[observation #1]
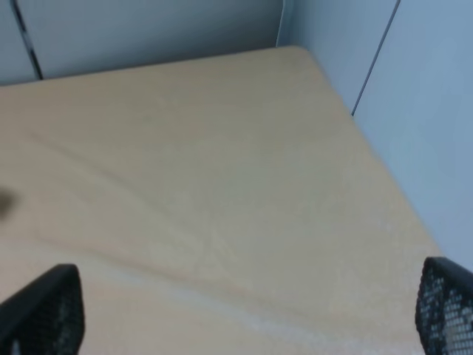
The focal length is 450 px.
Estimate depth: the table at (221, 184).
21.3 inches

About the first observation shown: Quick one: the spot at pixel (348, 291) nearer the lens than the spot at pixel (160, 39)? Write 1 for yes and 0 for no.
1

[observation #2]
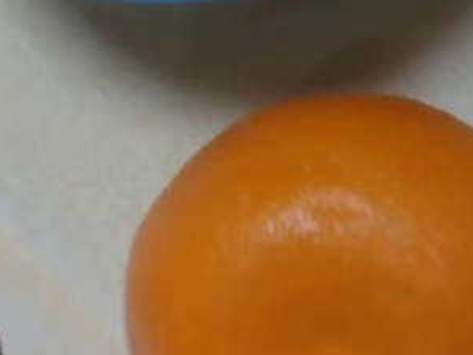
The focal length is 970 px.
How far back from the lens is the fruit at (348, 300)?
5.7 inches

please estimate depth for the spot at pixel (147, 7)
7.6 inches

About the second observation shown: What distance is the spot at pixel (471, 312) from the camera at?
5.7 inches

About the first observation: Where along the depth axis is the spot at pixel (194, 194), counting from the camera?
20.9 inches

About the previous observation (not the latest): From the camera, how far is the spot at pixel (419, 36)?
18.2 inches

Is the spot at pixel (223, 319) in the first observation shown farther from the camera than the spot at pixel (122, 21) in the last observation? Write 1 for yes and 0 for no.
1

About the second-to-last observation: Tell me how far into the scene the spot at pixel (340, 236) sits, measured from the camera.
20.1 inches

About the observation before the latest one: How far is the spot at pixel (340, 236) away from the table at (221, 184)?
5.9 inches

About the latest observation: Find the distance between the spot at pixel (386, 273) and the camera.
5.7 inches

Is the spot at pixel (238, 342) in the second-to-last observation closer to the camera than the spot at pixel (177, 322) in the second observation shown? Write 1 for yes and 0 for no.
0

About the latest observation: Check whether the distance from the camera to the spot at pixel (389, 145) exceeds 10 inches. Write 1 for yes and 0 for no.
0

